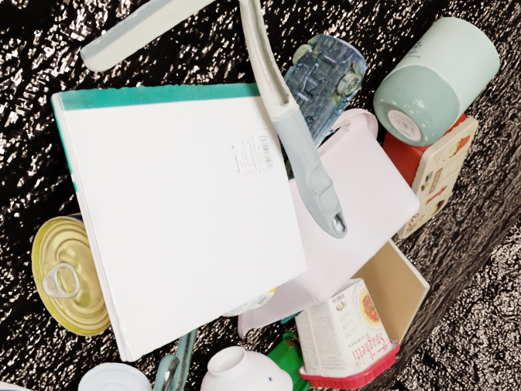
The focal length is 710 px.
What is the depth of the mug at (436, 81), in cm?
72.8
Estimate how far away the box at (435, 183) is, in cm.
84.5
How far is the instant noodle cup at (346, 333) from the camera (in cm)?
95.8
